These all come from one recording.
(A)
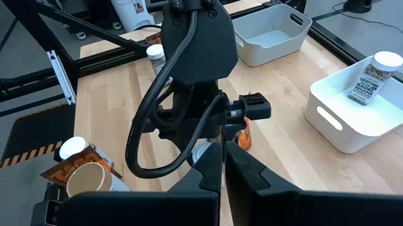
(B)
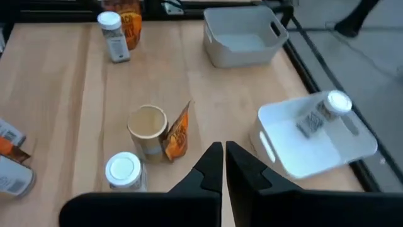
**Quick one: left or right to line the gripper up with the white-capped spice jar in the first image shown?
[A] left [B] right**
[B]

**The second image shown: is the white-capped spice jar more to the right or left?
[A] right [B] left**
[B]

